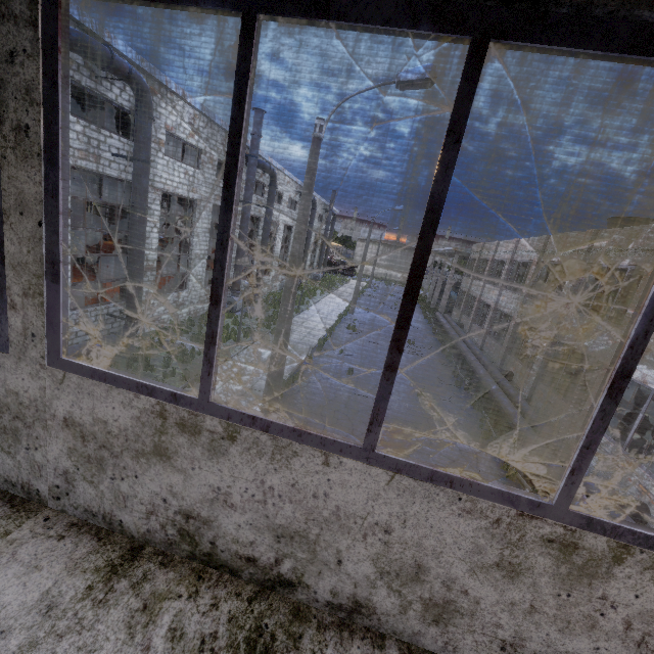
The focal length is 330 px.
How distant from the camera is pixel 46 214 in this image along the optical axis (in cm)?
134

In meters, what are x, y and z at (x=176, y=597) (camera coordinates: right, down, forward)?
(-0.66, 1.18, 1.43)

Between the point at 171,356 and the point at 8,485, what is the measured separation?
13839mm

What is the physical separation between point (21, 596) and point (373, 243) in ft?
248

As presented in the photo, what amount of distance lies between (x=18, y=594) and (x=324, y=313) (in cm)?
2794

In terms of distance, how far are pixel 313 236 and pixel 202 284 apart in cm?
2667

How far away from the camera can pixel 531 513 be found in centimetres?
121

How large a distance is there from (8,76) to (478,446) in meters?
14.3

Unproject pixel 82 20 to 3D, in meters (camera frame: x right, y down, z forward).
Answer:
(-7.41, -9.27, 9.91)

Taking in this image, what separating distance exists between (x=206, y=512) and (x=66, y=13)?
205 centimetres

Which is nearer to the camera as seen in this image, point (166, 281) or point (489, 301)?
point (166, 281)

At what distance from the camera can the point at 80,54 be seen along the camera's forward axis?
9.53m

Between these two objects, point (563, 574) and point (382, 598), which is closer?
point (563, 574)

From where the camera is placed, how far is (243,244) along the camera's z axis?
22.1 meters

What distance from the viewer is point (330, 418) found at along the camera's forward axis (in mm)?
12211

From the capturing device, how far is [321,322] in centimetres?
2581

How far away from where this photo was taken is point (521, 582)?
1.28m

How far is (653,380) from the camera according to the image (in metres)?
9.55

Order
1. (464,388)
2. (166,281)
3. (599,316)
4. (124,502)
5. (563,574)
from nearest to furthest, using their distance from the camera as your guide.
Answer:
1. (563,574)
2. (124,502)
3. (464,388)
4. (166,281)
5. (599,316)

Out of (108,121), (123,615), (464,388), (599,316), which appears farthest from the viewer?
(599,316)

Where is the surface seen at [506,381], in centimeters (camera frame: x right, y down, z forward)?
(912, 278, 1662)

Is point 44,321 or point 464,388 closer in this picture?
point 44,321

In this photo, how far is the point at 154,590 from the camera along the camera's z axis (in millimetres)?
1439
